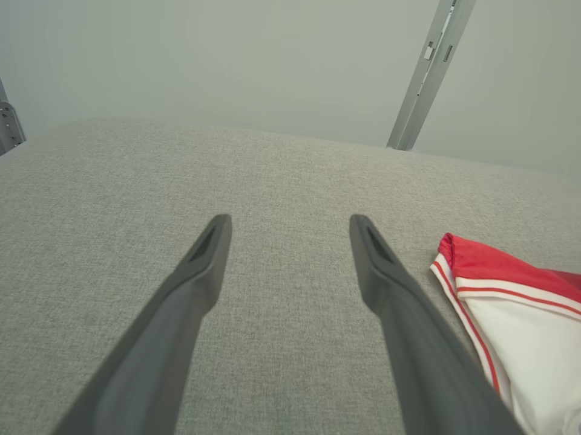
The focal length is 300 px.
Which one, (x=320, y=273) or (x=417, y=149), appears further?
(x=417, y=149)

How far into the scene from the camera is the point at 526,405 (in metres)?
0.17

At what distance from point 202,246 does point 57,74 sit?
0.83 metres

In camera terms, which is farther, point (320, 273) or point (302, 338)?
point (320, 273)

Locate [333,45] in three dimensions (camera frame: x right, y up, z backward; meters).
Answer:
(0.096, 0.381, -0.637)

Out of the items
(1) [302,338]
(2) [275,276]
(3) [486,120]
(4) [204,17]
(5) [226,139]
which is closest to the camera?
(1) [302,338]

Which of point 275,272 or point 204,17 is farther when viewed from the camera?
point 204,17

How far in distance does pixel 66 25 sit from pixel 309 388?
81.5 cm

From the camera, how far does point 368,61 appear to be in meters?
0.66

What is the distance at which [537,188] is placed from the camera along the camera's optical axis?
420mm

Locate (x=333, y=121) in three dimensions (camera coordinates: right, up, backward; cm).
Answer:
(11.0, 24.6, -74.3)

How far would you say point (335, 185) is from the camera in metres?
0.33

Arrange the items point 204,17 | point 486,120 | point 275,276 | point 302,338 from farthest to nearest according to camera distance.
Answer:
1. point 486,120
2. point 204,17
3. point 275,276
4. point 302,338

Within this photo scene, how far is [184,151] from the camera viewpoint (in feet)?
1.12

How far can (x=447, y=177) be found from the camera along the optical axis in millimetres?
390

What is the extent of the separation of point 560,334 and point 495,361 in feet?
0.17

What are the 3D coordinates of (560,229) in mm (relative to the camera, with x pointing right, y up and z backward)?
(302, -14, -329)

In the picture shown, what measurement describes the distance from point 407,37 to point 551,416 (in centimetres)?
70.1

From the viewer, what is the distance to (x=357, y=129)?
0.76 metres

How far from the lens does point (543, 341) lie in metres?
0.20

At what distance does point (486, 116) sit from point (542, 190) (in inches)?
16.67

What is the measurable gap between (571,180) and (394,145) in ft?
1.27

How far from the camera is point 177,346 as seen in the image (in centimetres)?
6.8
